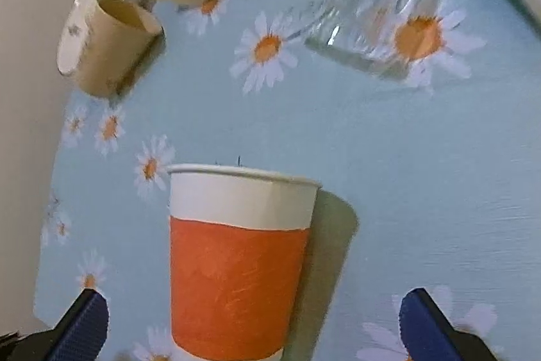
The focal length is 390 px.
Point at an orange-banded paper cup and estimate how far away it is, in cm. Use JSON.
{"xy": [238, 225], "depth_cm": 15.4}
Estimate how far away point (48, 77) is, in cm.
72.5
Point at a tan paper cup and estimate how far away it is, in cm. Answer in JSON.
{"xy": [120, 29], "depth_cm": 31.5}
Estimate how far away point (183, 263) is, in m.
0.165
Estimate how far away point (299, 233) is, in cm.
16.8
